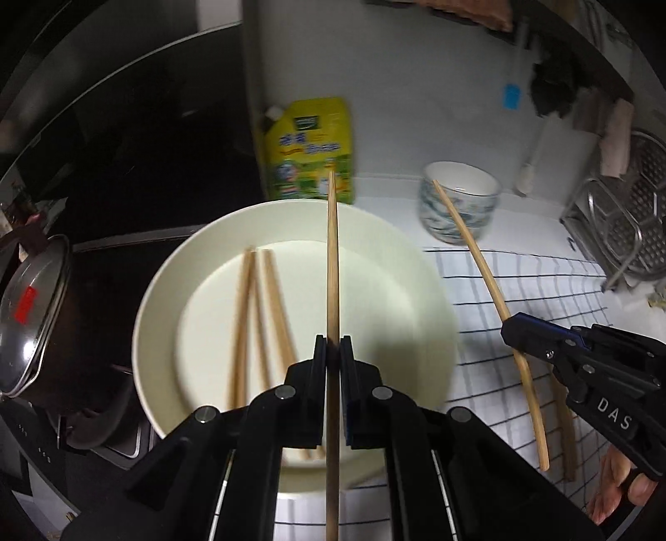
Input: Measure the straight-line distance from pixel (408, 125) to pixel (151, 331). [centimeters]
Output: Around 43.0 centimeters
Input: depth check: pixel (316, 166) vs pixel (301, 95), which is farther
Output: Pixel (316, 166)
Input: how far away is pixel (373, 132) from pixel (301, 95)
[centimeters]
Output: Around 12.3 centimeters
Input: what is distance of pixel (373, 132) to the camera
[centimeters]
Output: Around 34.1 centimeters
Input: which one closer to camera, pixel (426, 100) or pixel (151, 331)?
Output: Pixel (151, 331)
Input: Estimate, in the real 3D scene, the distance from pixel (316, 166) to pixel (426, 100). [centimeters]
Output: Around 20.0 centimeters
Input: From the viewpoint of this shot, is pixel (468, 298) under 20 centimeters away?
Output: No
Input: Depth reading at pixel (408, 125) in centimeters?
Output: Around 32.9 centimeters
